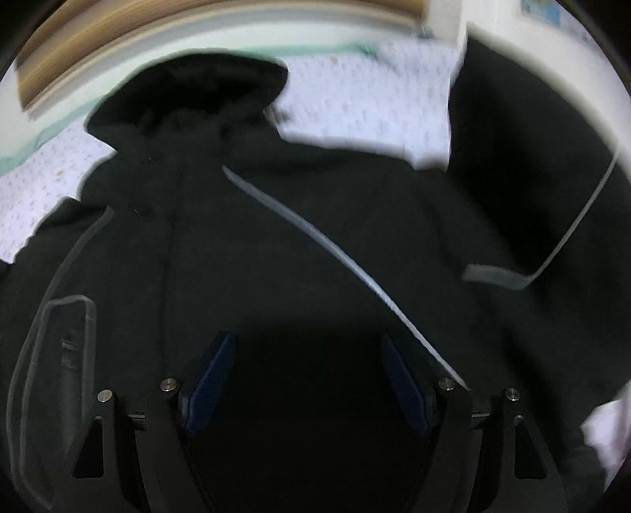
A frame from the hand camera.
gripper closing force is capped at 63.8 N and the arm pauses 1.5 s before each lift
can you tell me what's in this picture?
a black jacket with thin grey trim is spread out over a white patterned sheet, with two dark gripper jaws reaching in from the bottom.
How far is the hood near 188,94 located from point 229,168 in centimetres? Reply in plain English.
It's about 17.9 cm.
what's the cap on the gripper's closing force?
the closing force is capped at 63.8 N.
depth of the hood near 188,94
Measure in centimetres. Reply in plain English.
Maybe 22.6 cm.
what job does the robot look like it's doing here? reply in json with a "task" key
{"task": "handling or folding a piece of clothing that's laid out flat"}
